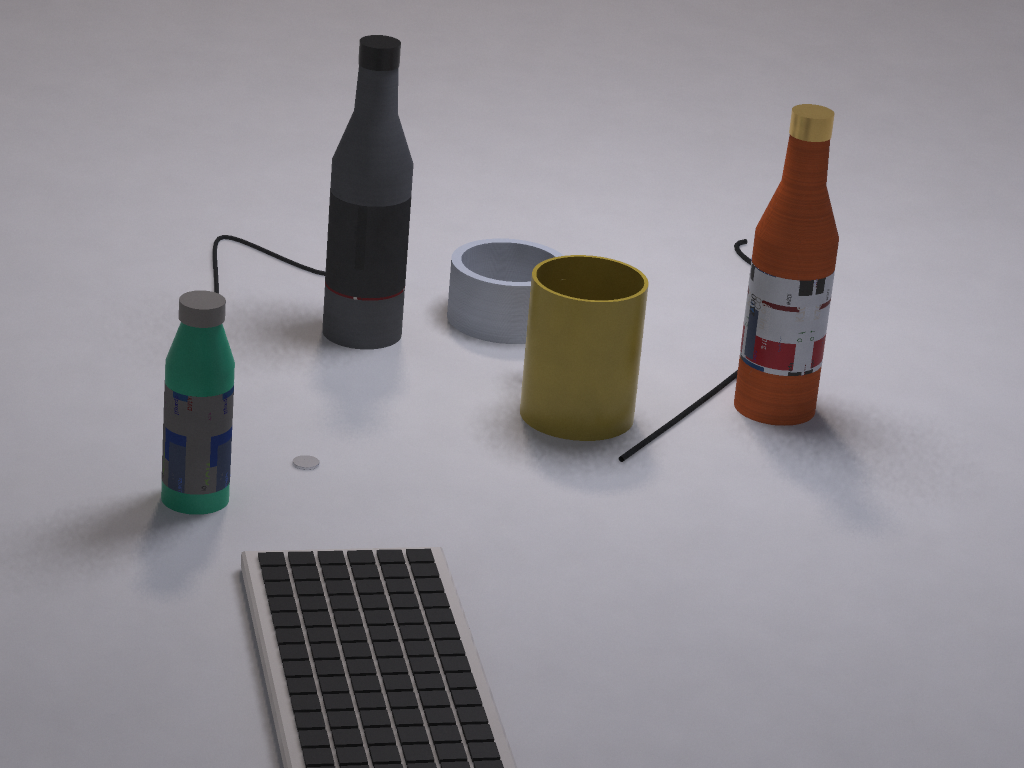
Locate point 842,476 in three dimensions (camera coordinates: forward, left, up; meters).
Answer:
(2.053, -0.232, -0.065)

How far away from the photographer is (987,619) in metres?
1.884

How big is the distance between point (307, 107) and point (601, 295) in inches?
24.14

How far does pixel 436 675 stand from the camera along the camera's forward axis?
1.735 m

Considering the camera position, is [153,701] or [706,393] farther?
[706,393]

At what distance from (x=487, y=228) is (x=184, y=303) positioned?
1.878 ft

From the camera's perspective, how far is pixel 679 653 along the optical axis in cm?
181.4

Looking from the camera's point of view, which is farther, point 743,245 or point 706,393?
point 743,245

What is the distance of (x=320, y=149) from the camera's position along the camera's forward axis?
2.544 meters

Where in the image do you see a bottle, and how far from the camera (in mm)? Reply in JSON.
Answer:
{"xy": [369, 209], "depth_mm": 2131}

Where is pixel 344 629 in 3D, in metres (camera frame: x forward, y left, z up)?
(1.775, 0.102, -0.149)

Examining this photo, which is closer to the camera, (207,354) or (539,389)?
(207,354)

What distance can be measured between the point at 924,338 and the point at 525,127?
1.670 feet

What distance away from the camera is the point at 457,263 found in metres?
2.218

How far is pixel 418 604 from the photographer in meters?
1.809

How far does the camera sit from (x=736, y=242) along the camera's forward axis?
7.929 feet

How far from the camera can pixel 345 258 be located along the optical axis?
7.061 feet

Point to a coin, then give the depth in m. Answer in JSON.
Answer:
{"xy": [306, 462], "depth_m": 2.002}

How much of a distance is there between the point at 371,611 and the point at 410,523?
5.96 inches
